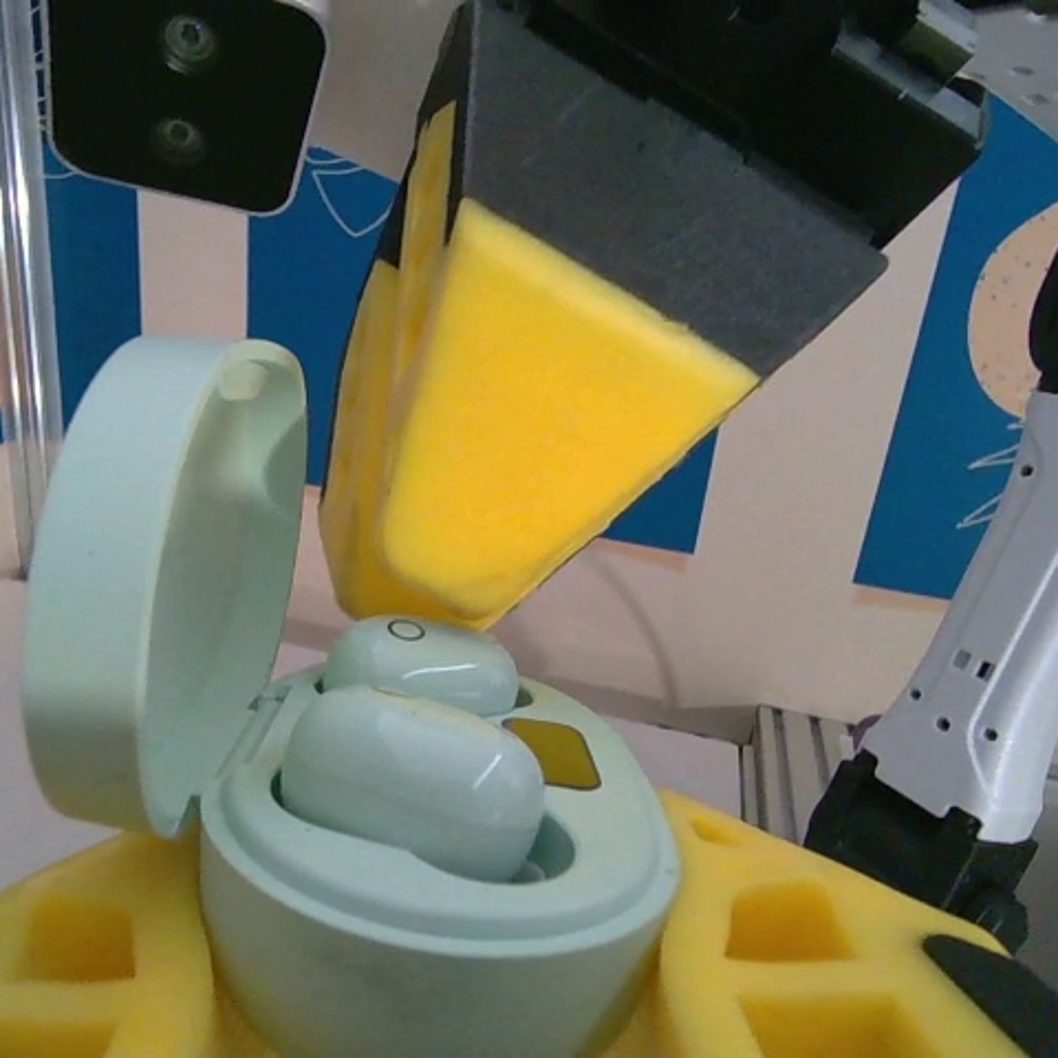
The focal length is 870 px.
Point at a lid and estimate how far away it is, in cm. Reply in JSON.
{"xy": [144, 739], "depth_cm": 6.4}
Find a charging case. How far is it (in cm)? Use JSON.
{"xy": [353, 948], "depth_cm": 5.9}
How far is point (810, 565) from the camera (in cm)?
69.4
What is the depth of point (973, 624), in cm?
37.3
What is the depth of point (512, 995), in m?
0.060
